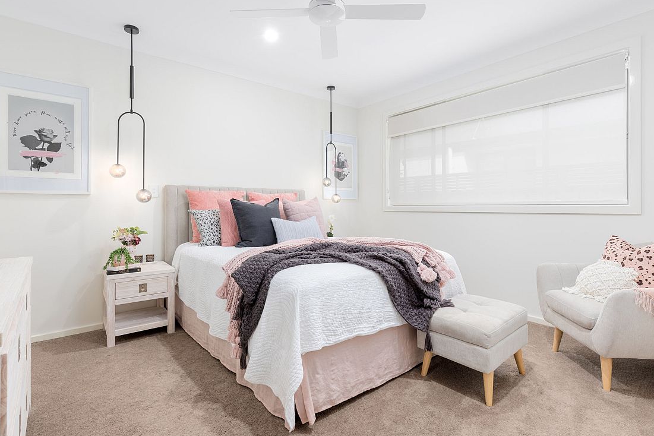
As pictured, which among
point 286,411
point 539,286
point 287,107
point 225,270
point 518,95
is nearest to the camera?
point 286,411

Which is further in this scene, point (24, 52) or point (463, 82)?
point (463, 82)

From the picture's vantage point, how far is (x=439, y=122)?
391cm

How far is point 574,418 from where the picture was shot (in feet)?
5.66

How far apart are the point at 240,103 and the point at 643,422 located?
3.96m

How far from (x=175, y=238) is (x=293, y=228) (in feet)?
3.87

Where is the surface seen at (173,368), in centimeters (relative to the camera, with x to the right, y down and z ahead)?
(-101, 99, 225)

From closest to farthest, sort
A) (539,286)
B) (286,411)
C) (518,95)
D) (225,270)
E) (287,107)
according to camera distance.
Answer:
1. (286,411)
2. (225,270)
3. (539,286)
4. (518,95)
5. (287,107)

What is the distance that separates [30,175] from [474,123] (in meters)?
4.04

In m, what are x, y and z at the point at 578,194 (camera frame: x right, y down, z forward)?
(2.14, -0.20, 2.94)

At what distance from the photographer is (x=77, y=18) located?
268 cm

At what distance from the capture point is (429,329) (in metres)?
2.05

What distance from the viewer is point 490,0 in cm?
253

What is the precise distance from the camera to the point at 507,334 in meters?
1.92

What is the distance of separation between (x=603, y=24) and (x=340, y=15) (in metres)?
2.16

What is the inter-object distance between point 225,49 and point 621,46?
3300 mm

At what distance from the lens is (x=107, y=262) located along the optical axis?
2.89 metres

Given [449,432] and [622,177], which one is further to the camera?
[622,177]

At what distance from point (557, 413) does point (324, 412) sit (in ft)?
3.89

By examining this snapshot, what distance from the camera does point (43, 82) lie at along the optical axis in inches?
105

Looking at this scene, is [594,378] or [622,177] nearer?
[594,378]

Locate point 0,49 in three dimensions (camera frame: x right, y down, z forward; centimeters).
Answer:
(-243, -126, 252)

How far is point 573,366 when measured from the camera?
226 cm
